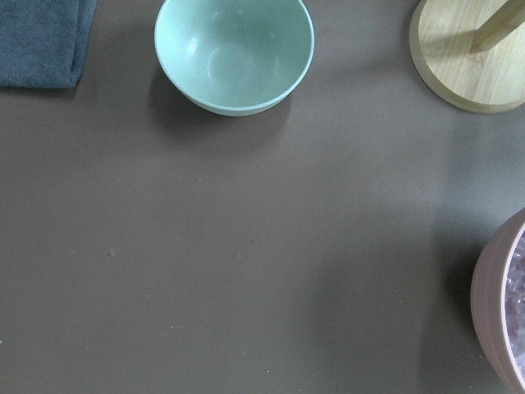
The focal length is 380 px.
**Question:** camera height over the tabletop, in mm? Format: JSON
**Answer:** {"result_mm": 350}

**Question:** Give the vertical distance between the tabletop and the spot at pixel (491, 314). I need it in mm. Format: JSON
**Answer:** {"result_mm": 86}

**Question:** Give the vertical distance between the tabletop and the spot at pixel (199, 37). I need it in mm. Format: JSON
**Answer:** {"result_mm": 17}

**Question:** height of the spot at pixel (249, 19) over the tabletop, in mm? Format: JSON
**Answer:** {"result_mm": 21}

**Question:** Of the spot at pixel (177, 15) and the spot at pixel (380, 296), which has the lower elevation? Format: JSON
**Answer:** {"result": "spot at pixel (380, 296)"}

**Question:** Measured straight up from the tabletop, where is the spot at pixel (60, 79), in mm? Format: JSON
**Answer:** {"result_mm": 16}

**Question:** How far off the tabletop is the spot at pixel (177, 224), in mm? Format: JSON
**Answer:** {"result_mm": 0}

